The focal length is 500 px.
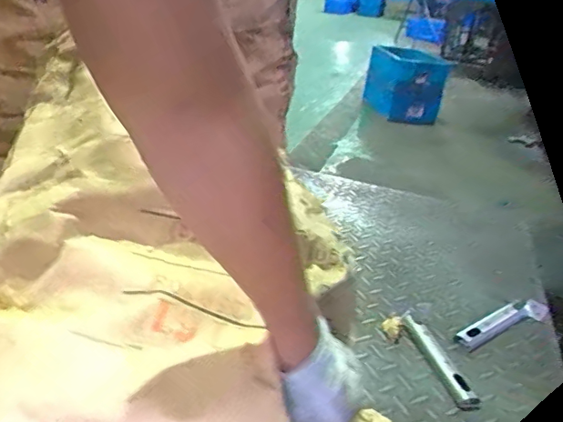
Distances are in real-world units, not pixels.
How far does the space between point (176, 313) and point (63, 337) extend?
0.09 metres

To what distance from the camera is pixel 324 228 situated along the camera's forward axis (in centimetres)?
50.9

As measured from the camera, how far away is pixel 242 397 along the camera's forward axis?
0.35 metres

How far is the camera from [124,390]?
1.126 ft

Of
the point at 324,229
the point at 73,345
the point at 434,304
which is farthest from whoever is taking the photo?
the point at 434,304

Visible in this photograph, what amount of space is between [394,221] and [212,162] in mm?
788

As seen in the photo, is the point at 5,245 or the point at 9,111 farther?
the point at 9,111

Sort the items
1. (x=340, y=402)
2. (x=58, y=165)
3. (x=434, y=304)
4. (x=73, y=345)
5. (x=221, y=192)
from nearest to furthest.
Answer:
(x=221, y=192), (x=73, y=345), (x=340, y=402), (x=58, y=165), (x=434, y=304)

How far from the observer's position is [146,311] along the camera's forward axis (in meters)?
0.40

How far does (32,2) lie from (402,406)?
32.23 inches

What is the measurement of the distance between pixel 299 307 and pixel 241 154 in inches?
5.38

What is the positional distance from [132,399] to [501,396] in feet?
1.70

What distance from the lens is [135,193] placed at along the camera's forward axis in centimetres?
44.4

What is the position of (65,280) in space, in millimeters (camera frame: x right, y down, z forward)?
(-180, 58, 415)

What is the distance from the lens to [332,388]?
397 millimetres

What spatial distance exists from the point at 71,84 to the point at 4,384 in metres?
0.29

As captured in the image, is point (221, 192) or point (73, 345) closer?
point (221, 192)

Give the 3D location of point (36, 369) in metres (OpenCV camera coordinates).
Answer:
(-0.176, 0.114, 0.356)

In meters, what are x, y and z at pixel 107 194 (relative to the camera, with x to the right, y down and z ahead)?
(-0.155, -0.015, 0.444)

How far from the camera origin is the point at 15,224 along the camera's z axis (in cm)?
43.5

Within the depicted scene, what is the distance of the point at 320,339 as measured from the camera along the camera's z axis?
1.301 feet

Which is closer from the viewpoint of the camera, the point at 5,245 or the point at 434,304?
the point at 5,245

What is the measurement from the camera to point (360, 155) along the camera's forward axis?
2231mm
